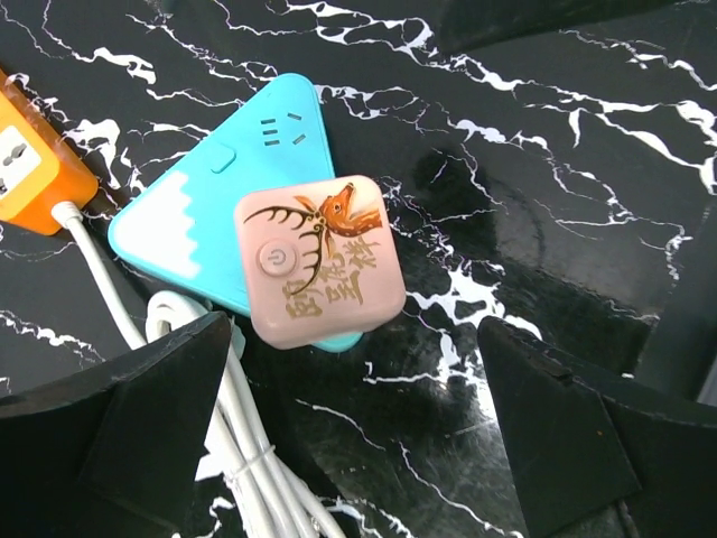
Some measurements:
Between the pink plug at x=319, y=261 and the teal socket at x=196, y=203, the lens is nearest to the pink plug.
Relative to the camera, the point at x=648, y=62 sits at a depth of 0.249 meters.
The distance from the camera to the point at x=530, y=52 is 0.258 meters.
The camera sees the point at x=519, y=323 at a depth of 0.233 meters.
